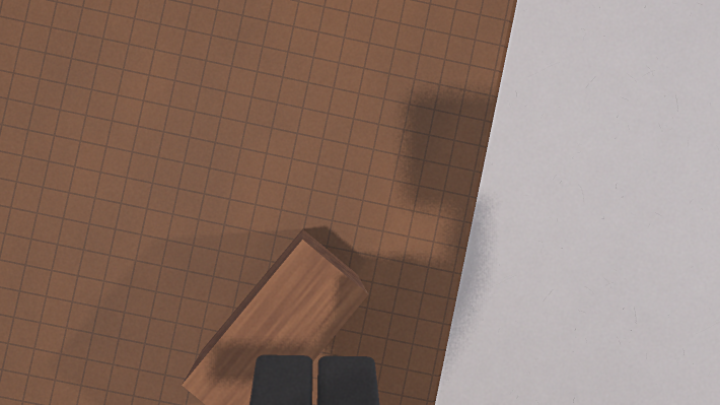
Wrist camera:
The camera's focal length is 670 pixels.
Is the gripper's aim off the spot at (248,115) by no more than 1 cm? no
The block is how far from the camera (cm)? 20.9 cm
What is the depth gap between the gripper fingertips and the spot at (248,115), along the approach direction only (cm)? 14.1 cm
